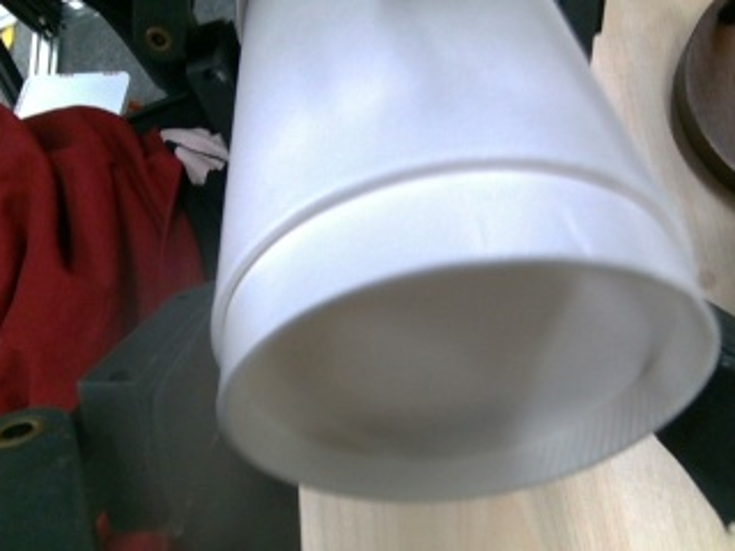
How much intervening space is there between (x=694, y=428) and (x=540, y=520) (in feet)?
0.319

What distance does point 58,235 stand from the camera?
0.799 ft

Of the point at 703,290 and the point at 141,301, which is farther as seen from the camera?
the point at 141,301

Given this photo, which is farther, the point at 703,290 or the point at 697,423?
the point at 703,290

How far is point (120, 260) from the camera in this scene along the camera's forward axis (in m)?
0.241

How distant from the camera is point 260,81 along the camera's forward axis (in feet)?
0.309

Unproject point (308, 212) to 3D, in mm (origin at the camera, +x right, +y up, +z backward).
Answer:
(-7, 8, -63)

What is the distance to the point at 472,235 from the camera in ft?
0.184

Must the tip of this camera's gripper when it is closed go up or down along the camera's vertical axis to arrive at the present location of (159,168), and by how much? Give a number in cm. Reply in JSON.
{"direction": "up", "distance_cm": 7.4}

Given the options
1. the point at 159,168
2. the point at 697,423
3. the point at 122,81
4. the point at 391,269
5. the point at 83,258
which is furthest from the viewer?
the point at 122,81

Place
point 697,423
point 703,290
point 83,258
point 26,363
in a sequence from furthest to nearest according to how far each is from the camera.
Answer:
point 83,258 → point 26,363 → point 703,290 → point 697,423

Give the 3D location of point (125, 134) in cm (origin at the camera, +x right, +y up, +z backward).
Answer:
(-15.8, 9.2, -32.8)

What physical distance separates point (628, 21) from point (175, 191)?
0.805 feet

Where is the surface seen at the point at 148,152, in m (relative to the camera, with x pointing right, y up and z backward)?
(-0.141, 0.079, -0.324)

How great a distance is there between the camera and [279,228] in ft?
0.210

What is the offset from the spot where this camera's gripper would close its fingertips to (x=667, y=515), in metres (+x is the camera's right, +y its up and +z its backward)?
(0.080, -0.065, -0.037)

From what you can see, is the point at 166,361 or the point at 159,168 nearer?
the point at 166,361

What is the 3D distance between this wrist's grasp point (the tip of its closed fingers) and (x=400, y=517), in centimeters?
9.4

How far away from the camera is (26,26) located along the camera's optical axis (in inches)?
56.01

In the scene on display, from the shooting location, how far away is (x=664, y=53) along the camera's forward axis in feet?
0.613

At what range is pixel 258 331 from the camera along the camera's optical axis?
0.194 ft

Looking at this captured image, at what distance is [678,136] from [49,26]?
1.749 meters

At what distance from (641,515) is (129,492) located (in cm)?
15.1

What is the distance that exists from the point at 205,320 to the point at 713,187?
17.6 centimetres

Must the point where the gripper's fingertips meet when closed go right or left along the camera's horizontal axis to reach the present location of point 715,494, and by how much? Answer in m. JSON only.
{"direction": "right", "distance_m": 0.041}

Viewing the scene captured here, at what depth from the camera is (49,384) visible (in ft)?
0.675
